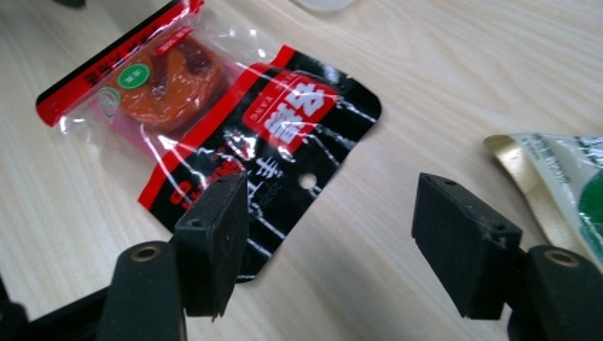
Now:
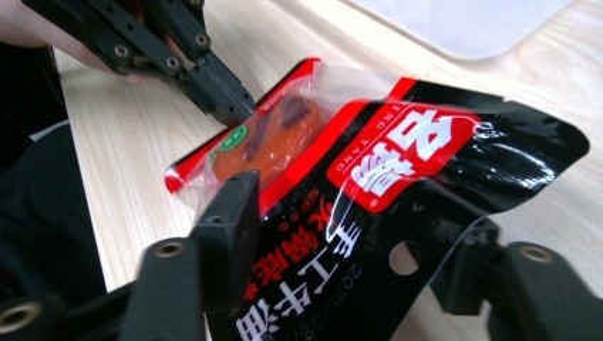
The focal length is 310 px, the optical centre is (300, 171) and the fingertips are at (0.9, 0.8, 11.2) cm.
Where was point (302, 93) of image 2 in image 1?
[196, 37]
